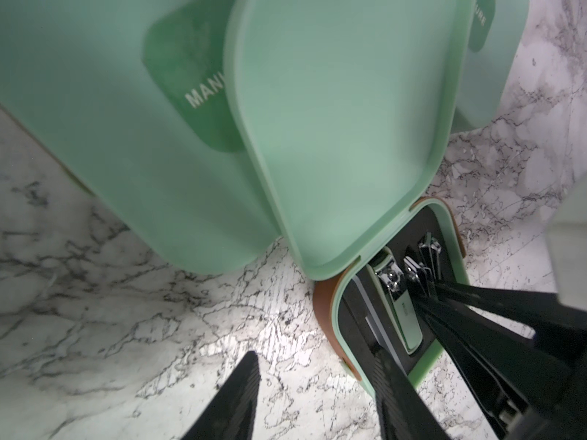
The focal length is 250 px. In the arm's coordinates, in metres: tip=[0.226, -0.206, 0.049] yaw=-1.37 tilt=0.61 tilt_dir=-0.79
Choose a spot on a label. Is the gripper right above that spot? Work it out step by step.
Label: at (183, 44)
Where the gripper would land: (273, 317)
Gap right in the image ≈ -0.035 m
Gap up in the image ≈ 0.102 m
Image right, in the arm's axes = (cos(yaw), sin(yaw)) = (cos(-1.37), sin(-1.37)) = (0.199, -0.980)
Image up, in the arm's axes = (-sin(yaw), cos(yaw)) = (0.980, 0.199)
Move = gap right · image right + gap up · image up = -0.035 · (0.199, -0.980) + 0.102 · (0.980, 0.199) = (0.093, 0.055) m
New position = tip + move = (0.226, -0.206) + (0.093, 0.055) = (0.319, -0.151) m
Distance to move = √(0.093² + 0.055²) = 0.108 m
Lined up (within 0.02 m)? 0.108 ≥ 0.02, so no
